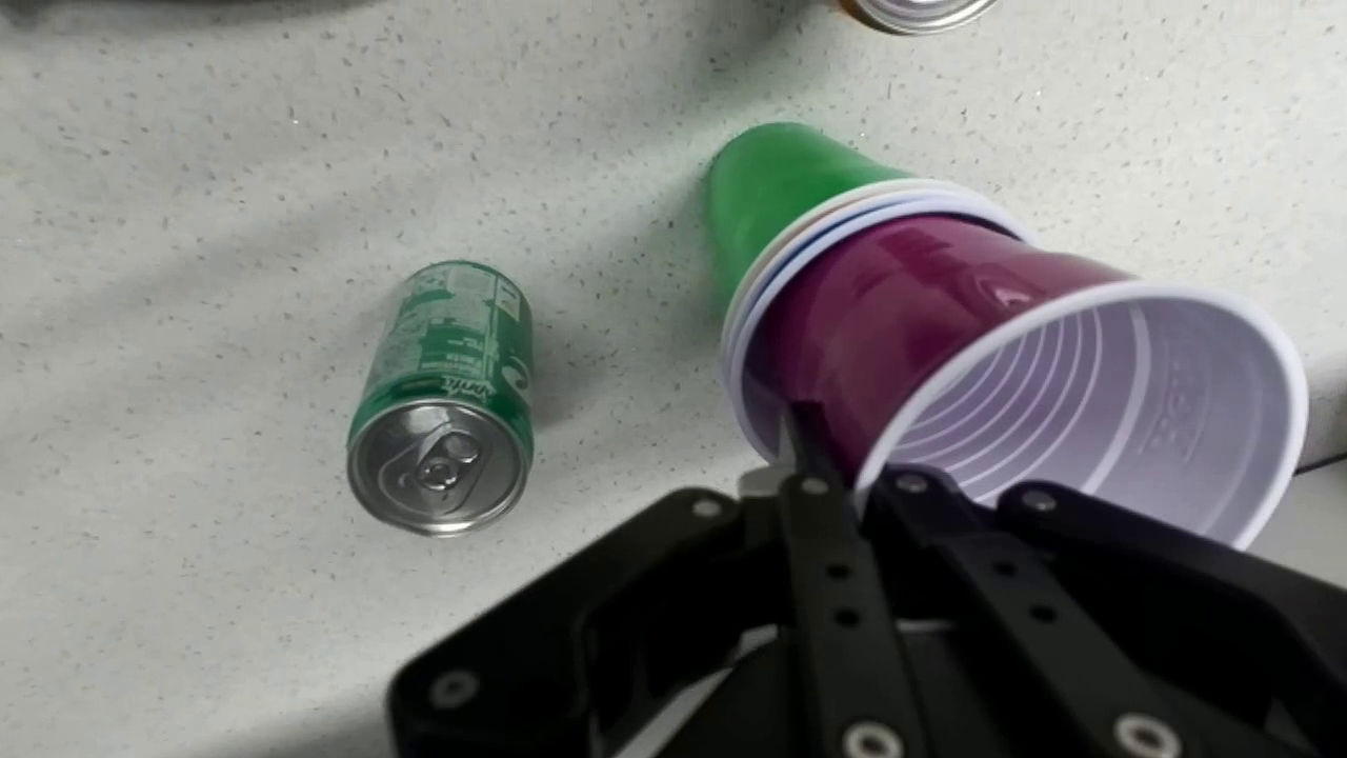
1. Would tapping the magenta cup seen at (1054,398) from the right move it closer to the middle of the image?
yes
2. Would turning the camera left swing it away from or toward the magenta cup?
away from
